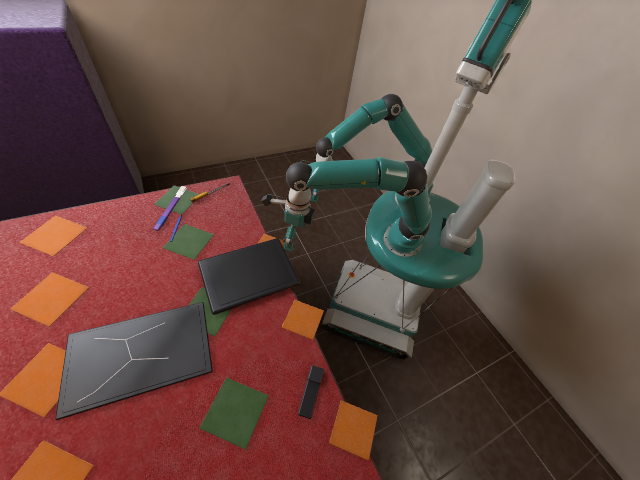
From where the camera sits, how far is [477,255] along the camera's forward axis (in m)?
1.266

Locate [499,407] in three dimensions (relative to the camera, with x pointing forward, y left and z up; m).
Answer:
(1.732, -1.033, -0.964)

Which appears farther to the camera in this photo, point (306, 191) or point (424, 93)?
point (424, 93)

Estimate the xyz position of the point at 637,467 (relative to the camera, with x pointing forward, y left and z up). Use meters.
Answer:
(1.498, -1.581, -1.133)

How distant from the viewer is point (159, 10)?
1.840m

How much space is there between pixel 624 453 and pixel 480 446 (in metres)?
0.704

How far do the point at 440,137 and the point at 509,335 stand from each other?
1591 millimetres

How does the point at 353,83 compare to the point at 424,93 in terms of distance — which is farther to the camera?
the point at 353,83

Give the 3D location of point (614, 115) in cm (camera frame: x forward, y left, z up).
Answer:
(122.4, -119.8, 50.7)

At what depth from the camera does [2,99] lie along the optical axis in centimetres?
150.3

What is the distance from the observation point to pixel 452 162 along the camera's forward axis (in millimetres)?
2007

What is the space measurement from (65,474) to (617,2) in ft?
7.802

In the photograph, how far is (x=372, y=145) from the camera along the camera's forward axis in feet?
9.047

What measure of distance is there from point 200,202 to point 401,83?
1709mm

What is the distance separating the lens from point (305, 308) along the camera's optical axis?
119.0 centimetres

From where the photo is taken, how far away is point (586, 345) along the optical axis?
5.116 feet

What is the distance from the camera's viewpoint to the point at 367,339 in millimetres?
1816

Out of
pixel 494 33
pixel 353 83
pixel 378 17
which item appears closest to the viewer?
pixel 494 33

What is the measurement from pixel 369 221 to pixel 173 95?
6.087ft

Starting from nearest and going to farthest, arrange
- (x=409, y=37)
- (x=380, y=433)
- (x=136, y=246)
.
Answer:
(x=136, y=246) < (x=380, y=433) < (x=409, y=37)

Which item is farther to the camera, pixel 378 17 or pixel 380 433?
pixel 378 17

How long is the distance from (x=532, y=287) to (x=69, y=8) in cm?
304.9

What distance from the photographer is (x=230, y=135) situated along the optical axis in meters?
2.654
